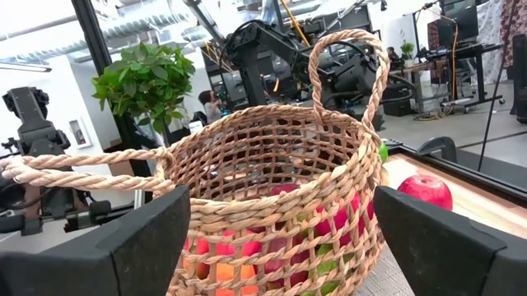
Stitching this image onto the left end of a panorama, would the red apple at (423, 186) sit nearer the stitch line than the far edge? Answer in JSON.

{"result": "yes"}

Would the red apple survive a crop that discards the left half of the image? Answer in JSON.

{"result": "yes"}

